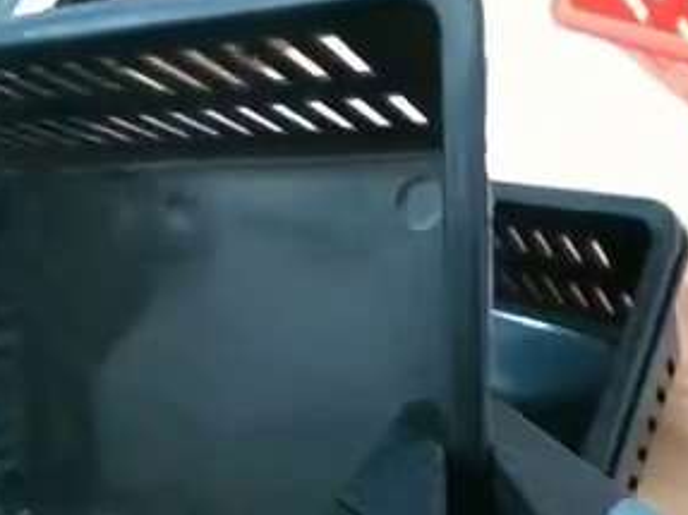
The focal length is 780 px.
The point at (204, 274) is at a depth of 6.3 inches.
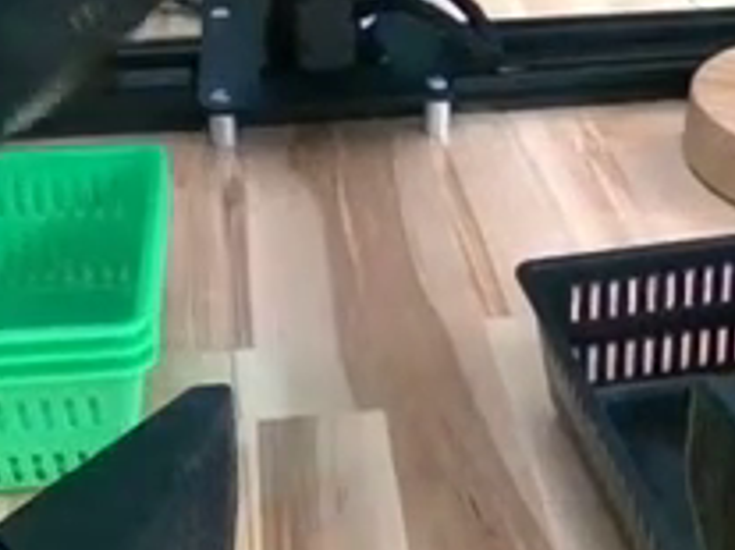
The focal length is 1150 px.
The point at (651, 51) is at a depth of 24.1 inches.
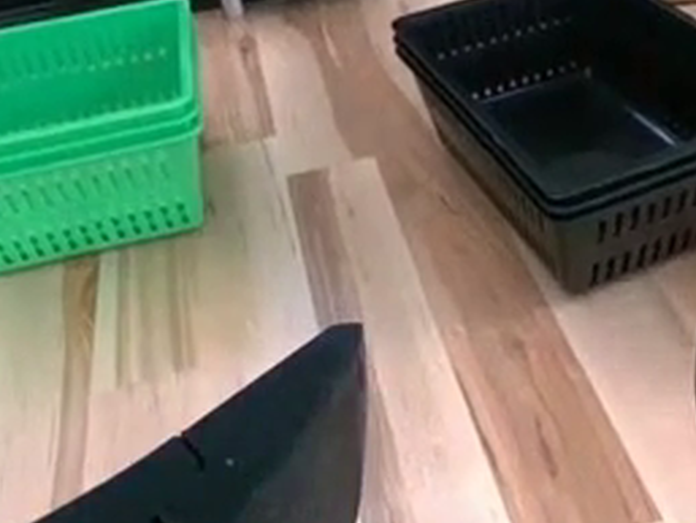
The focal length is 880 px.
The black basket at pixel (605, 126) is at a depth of 15.8 inches.
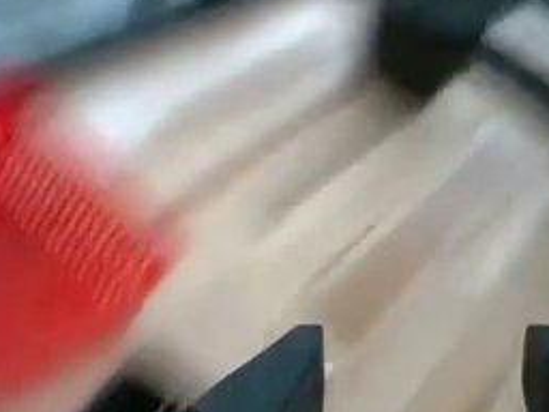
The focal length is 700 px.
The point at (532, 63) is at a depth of 28.9 inches.
